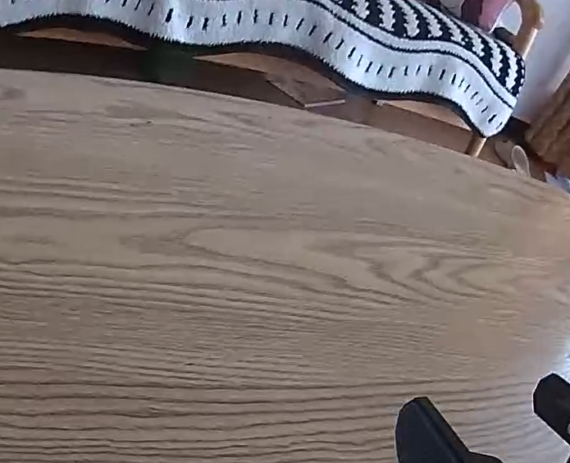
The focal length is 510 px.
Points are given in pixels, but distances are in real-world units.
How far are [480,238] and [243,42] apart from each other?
0.691m

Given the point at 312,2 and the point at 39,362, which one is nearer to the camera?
the point at 39,362

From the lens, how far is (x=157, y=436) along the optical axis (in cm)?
19.5

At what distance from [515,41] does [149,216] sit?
1281 millimetres

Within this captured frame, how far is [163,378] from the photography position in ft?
0.716

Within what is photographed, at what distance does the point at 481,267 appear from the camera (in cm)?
39.4

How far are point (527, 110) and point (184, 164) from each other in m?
2.315

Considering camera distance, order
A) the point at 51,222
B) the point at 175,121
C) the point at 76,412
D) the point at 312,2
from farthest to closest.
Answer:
the point at 312,2, the point at 175,121, the point at 51,222, the point at 76,412

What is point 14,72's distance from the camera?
1.226ft

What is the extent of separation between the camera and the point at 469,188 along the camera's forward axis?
1.636 ft

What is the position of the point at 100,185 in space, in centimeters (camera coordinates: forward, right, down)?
(30.2, -11.5, -3.0)

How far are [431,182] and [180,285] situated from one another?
296mm

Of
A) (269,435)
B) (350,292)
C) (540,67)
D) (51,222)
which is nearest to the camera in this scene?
(269,435)

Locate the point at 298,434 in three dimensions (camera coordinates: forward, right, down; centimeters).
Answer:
(22.2, 0.9, 9.3)

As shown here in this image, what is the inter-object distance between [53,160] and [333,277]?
0.641 ft

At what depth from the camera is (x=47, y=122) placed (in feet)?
1.098

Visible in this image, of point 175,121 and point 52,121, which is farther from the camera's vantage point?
point 175,121

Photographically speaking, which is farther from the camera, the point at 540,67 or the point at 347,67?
the point at 540,67

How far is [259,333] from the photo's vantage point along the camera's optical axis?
259mm

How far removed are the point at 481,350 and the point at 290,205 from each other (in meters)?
0.166

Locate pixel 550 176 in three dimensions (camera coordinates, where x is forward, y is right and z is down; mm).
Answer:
(2125, 1253, -268)

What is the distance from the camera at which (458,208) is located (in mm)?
454

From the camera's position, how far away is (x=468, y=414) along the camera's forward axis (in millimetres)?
269
